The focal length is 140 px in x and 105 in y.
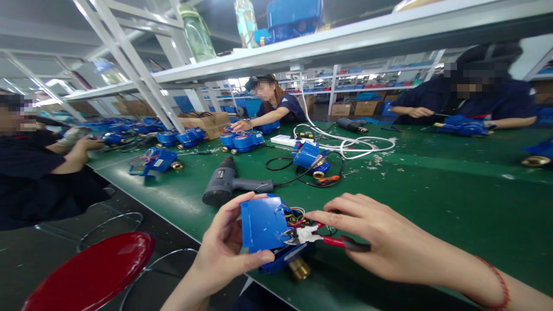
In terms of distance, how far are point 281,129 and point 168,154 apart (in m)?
0.734

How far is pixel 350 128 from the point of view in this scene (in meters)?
0.865

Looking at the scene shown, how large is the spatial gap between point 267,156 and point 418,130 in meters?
0.920

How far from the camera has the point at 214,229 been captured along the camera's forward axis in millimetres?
157

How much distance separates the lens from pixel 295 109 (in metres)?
1.048

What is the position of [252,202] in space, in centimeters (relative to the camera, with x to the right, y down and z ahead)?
(-3.5, 7.9, 17.9)

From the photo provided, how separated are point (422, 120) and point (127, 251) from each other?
1848mm

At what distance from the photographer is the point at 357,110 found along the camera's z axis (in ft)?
13.576

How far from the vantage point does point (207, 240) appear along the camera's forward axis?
15.1 cm

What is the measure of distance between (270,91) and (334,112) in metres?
3.903

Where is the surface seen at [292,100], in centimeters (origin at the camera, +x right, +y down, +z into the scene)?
(9.9, -58.3, 106.4)

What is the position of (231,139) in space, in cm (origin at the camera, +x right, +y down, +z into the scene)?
(-24.0, -11.4, 68.5)

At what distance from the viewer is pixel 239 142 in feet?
2.118

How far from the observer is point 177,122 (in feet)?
2.685

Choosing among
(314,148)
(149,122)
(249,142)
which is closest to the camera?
(314,148)

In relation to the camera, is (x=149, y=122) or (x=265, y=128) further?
(x=149, y=122)

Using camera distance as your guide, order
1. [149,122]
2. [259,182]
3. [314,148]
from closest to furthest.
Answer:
[259,182] → [314,148] → [149,122]

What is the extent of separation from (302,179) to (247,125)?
51.1 centimetres

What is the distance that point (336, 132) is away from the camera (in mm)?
894

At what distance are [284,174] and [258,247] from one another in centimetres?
35.7

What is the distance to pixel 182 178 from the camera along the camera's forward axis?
1.744 ft

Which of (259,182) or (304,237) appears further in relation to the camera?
(259,182)
